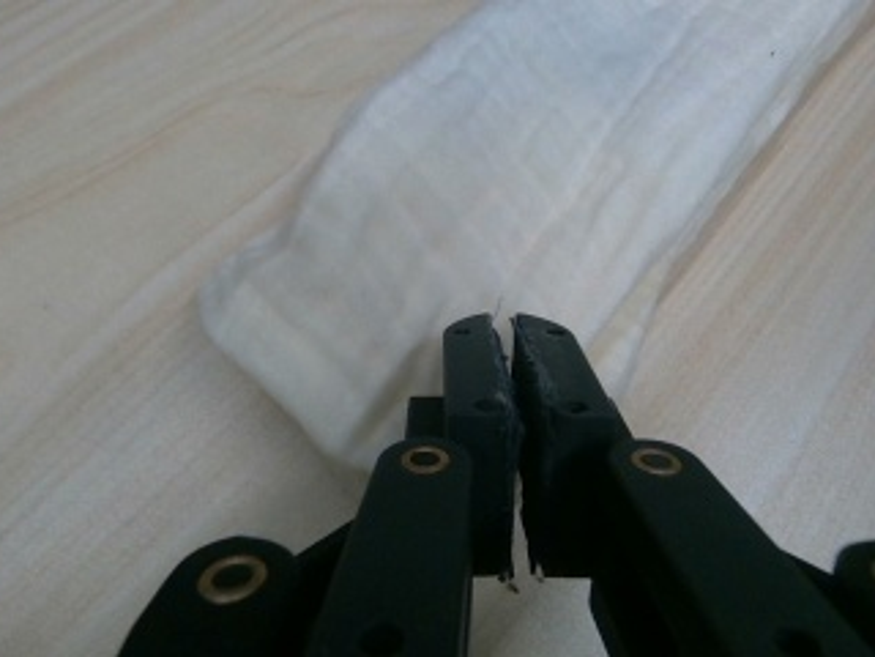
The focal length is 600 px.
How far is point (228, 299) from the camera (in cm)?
11.6
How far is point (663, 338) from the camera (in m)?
0.130
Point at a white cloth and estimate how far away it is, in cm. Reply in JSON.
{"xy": [534, 165], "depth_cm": 13.2}
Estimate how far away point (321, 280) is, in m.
0.111
